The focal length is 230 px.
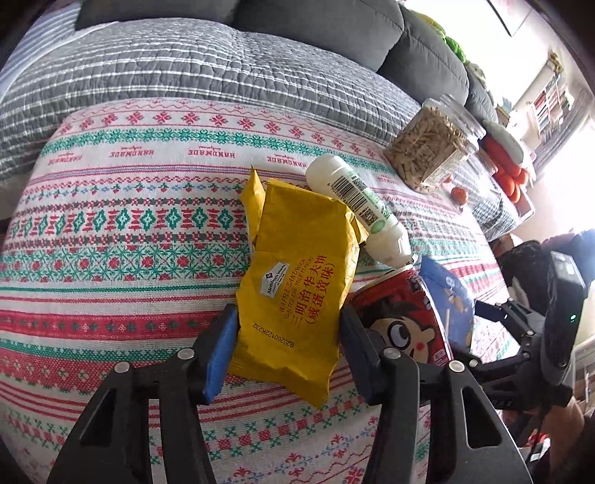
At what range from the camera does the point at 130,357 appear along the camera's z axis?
8.5cm

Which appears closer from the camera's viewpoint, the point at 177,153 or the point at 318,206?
the point at 318,206

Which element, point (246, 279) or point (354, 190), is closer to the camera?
point (246, 279)

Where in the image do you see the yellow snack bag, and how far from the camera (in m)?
[297, 282], 0.108 m

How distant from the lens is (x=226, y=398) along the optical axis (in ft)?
0.313

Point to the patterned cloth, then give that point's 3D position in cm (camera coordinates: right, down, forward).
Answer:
(130, 231), at (-9.9, -1.2, 11.5)

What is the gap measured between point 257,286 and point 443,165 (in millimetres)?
299

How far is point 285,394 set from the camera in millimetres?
108

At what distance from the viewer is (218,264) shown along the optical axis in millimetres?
131

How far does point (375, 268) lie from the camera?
0.181 meters

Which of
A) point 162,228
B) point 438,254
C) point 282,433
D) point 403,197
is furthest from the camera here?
point 403,197

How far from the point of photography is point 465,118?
0.201 metres

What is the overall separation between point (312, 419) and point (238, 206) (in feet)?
0.484

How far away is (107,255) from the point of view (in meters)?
0.102

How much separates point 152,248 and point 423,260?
0.213 metres

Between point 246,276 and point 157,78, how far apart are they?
0.256 metres

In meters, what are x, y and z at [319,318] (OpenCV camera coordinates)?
(0.014, 0.032, 0.104)

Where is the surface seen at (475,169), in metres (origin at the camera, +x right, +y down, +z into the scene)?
(0.333, -0.146, 0.292)

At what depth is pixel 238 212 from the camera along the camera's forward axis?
0.154m
